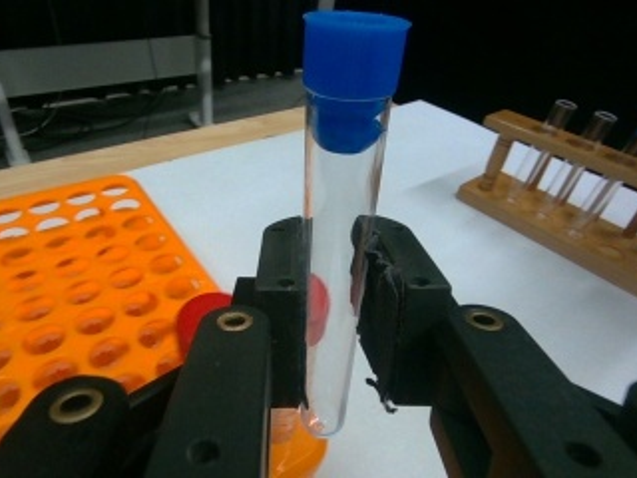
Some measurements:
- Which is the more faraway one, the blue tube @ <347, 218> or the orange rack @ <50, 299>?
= orange rack
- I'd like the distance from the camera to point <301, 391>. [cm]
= 9.0
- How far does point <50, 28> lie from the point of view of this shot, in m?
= 1.568
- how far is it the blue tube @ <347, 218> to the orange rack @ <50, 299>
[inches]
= 7.9
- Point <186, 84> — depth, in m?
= 2.212
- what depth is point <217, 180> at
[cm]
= 41.0
